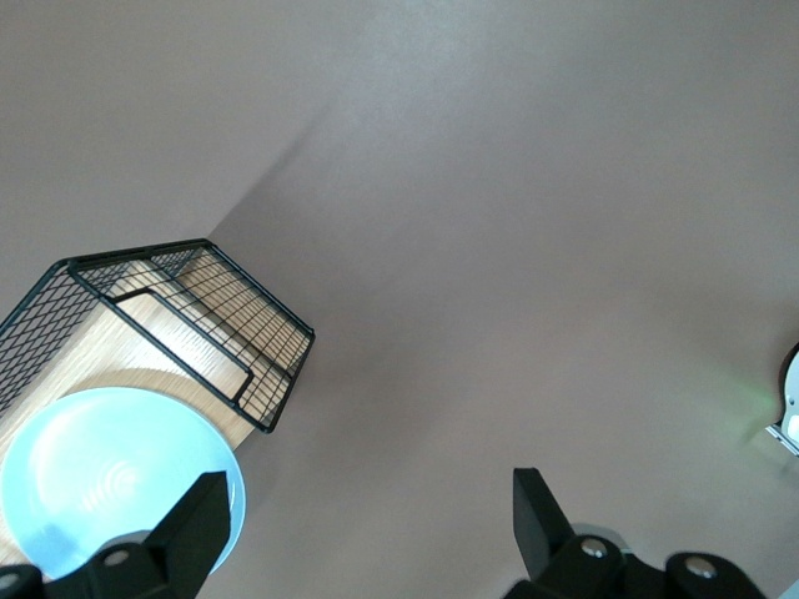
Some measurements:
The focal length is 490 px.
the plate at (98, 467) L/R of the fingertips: left
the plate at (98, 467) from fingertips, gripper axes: 233 mm left, 100 mm down, 215 mm forward
